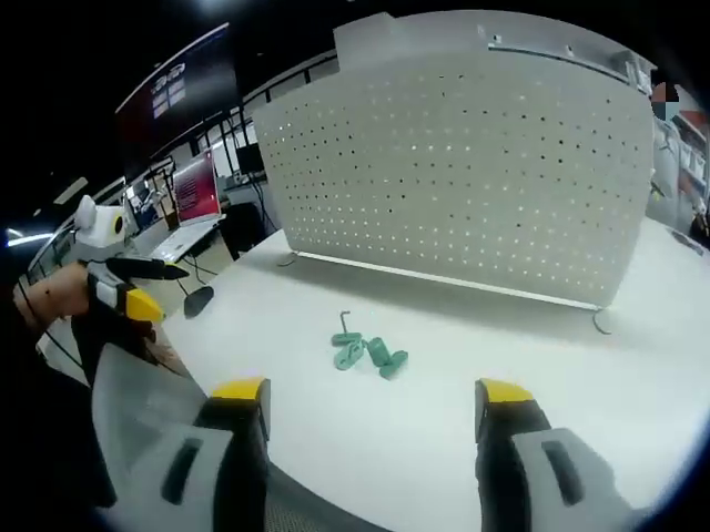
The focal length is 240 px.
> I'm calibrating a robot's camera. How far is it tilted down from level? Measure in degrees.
32°.
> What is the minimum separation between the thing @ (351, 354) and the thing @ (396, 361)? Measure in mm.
36 mm.
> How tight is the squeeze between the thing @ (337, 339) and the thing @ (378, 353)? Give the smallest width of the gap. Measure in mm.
19 mm.
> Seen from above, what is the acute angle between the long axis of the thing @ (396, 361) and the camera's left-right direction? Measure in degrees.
37°.
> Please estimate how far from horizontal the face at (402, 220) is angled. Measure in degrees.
90°.
